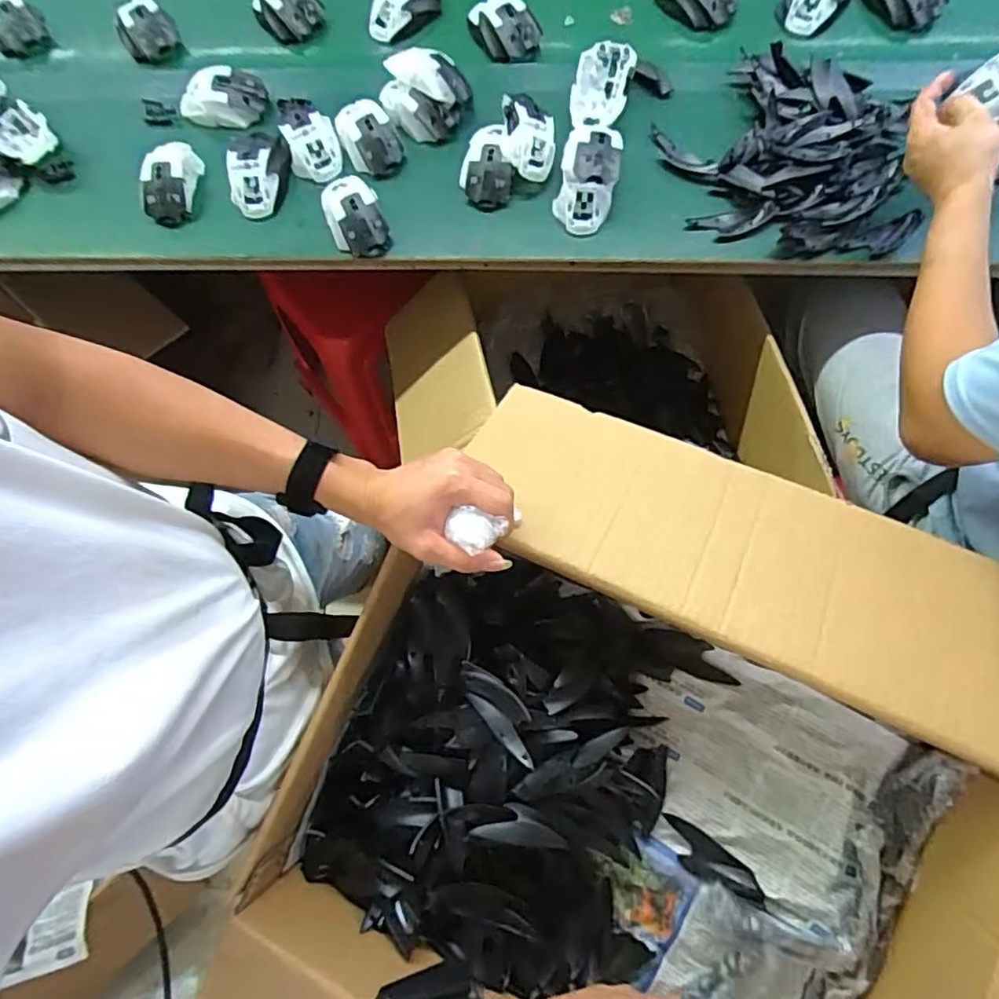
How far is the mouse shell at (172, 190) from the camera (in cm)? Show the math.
Endpoints: (173, 141), (173, 228)
Actual size ~ 10.8 cm
Apparent size = 228 - 141 = 87 px
Focal length ~ 620 px
Depth = focal length * actual size / apparent size = 620 * 10.8 / 87 = 77.0 cm
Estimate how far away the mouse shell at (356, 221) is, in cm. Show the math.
Endpoints: (342, 177), (373, 258)
Actual size ~ 10.5 cm
Apparent size = sqrt((373 - 342)**2 + (258 - 177)**2) = 87 px
Depth = focal length * actual size / apparent size = 620 * 10.5 / 87 = 74.8 cm
